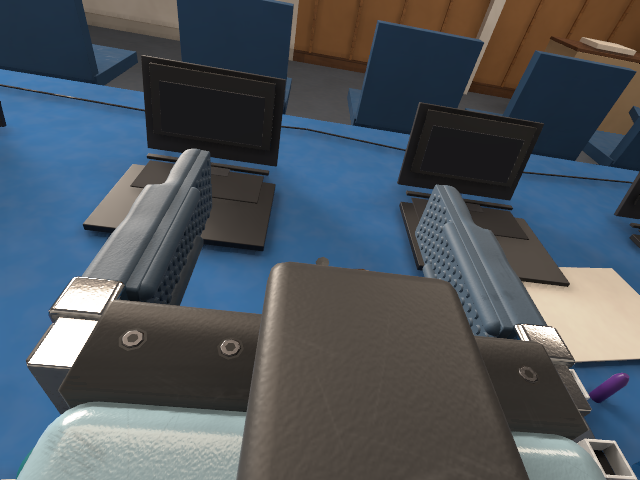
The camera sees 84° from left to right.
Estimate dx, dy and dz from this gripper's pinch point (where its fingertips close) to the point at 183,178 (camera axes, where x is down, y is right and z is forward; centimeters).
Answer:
(-0.2, -4.9, -3.2)

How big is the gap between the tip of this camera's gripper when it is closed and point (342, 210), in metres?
0.665

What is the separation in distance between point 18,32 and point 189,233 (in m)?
2.112

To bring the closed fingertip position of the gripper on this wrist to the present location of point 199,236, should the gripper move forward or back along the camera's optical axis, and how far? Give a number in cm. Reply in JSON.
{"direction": "back", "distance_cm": 2.0}

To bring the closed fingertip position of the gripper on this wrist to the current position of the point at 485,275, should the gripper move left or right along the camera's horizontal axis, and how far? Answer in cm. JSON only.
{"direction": "right", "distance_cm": 5.2}

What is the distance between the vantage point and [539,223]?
3.004 ft

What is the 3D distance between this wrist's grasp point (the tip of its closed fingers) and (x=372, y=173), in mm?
846

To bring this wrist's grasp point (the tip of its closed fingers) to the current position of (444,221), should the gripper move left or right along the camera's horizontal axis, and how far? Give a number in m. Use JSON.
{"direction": "right", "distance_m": 0.048}

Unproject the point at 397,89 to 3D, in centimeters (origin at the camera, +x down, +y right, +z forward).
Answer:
(-72.1, 37.1, 169.7)

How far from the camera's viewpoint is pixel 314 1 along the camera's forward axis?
4018mm

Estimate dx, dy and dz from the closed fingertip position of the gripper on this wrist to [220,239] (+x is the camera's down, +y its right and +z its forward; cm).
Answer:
(1.9, -18.3, 49.5)

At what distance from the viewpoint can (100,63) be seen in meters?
1.811

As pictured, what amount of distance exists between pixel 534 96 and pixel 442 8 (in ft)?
10.071

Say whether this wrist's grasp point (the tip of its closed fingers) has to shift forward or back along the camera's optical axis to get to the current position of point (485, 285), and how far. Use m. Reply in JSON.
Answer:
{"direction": "back", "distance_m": 0.049}

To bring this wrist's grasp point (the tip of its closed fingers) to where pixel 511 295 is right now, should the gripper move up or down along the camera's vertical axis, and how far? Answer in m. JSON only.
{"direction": "down", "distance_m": 0.036}

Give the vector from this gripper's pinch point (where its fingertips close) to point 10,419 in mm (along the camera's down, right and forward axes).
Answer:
(223, -351, 244)

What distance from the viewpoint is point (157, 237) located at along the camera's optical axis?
0.331 ft

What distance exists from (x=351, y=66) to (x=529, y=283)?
4.330 m

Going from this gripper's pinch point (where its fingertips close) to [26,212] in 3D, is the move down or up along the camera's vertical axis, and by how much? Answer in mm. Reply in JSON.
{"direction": "up", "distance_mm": 31}

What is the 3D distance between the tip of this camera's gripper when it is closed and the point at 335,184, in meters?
0.753
